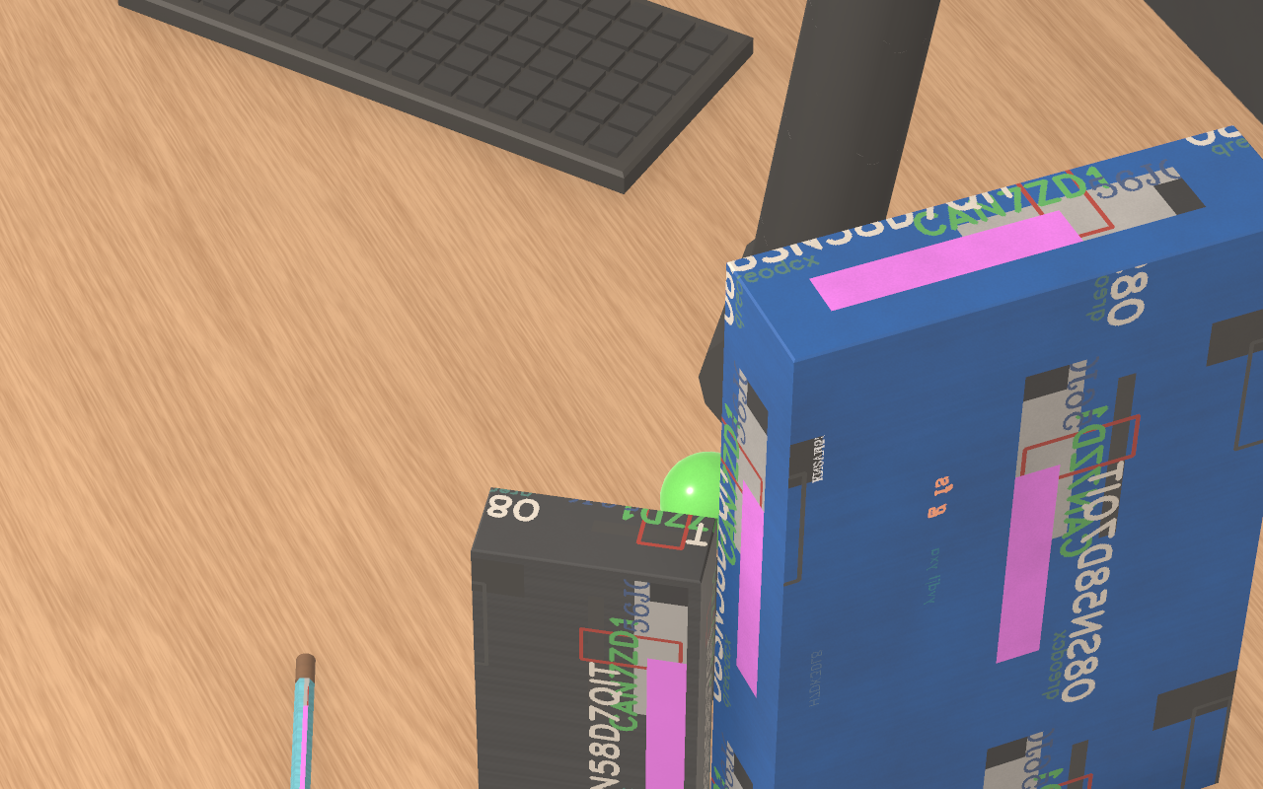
**Question:** What's the distance from my viewpoint to the point at <585, 121>? Roughly is fine.
**Answer:** Maybe 1.8 m.

**Question:** Tell me the distance between the point at <702, 343> and the point at <1041, 154>. Roughly is fine.
**Answer:** That's roughly 0.2 m.

**Question:** depth from camera for the point at <1041, 154>
Roughly is fine.
**Answer:** I'd say 1.8 m.

**Question:** What's the distance from my viewpoint to the point at <1135, 698>? Roughly is fine.
**Answer:** Estimated at 1.5 m.

